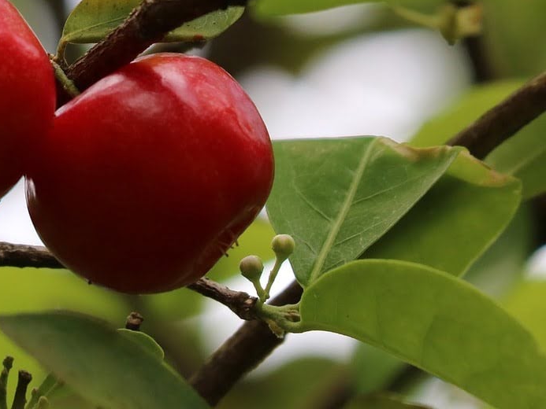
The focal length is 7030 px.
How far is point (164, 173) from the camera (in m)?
0.592
